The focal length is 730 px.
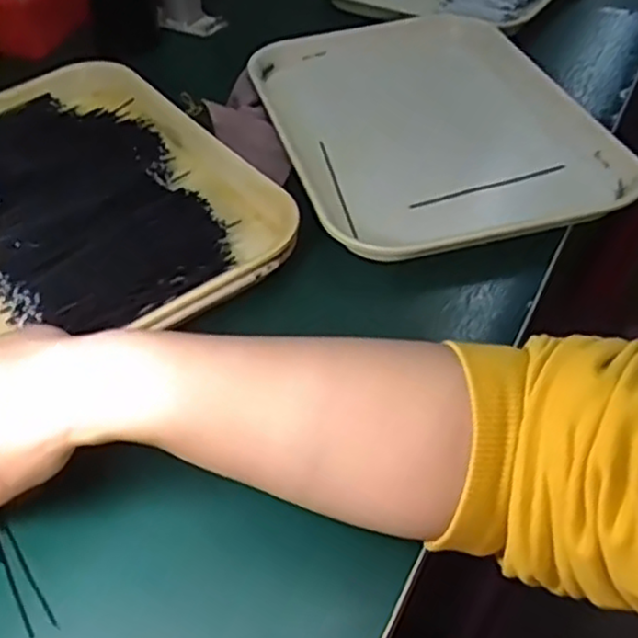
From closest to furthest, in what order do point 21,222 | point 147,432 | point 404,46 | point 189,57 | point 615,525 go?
point 615,525, point 147,432, point 21,222, point 404,46, point 189,57

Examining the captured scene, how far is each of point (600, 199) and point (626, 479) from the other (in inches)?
12.22

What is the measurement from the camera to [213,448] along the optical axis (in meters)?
0.30

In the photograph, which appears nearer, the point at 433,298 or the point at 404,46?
the point at 433,298

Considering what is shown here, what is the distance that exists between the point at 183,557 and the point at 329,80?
19.08 inches

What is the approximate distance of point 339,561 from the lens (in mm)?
315

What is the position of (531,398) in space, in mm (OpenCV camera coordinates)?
(81, 31, 286)

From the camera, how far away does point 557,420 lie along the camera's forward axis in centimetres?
27.2

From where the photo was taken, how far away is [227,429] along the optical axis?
0.29 meters

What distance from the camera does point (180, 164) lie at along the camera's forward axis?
0.55 m

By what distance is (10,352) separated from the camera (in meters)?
0.30

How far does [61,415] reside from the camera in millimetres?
287

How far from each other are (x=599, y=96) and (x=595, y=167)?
0.13 meters

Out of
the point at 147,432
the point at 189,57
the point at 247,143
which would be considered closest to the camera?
the point at 147,432

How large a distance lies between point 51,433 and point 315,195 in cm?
28.5

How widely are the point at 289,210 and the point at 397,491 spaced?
0.769 ft

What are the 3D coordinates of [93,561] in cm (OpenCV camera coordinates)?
(-10.4, 11.1, 32.5)

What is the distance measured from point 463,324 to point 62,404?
0.25m

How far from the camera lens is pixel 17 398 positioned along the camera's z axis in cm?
29.2

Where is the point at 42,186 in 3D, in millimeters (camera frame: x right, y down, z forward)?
(-193, -93, 494)

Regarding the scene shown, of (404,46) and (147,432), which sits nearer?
(147,432)

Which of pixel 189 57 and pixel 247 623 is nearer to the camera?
pixel 247 623

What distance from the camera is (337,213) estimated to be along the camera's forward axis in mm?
513
